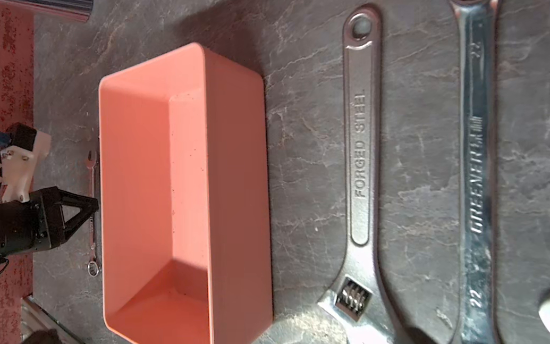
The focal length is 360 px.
For this image, determine the depth of the salmon-pink storage box near x=186, y=194. Answer in mm. Roughly is fine. Reply in plain English.
It's roughly 390 mm from the lens.
Order point x=87, y=62 and point x=293, y=77 by distance to the camera: which is closest? Reply in plain English.
I'd say point x=293, y=77.
Is it point x=260, y=77 or point x=447, y=224 that's closer to the camera? Reply in plain English.
Closer: point x=447, y=224
Where along the depth axis is point x=240, y=245, counting from the camera? Answer in mm. Roughly is fine. Reply in plain English.
Roughly 285 mm from the viewpoint.
how far apart point x=87, y=62 and the salmon-pink storage box near x=186, y=194
Answer in mm. Roughly is fine. Reply in plain English.
Around 301 mm.
Not the pixel distance, the real one: how far is point x=447, y=224 from point x=479, y=146? Answer in mm. Roughly is fine. Reply in plain English.
Best guess: 49 mm.
the depth at point x=472, y=181? Answer in mm. Roughly is fine. Reply in plain English.
It's about 238 mm away.
Looking at this photo, what's the depth of point x=479, y=146? Answer in mm. Roughly is fine. Reply in plain English.
The depth is 235 mm.
